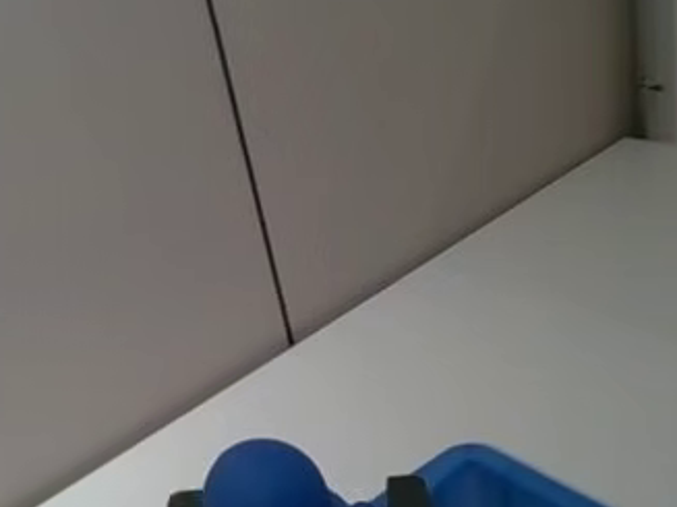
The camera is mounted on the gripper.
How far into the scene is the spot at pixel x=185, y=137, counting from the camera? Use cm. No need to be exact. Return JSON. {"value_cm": 48}
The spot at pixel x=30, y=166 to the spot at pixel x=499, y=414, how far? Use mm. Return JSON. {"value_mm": 291}
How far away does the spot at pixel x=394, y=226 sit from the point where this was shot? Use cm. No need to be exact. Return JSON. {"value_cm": 62}
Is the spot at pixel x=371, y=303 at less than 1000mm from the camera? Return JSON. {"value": true}
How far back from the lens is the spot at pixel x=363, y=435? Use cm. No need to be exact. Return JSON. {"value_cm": 47}
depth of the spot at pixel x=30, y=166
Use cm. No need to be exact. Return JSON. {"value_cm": 42}
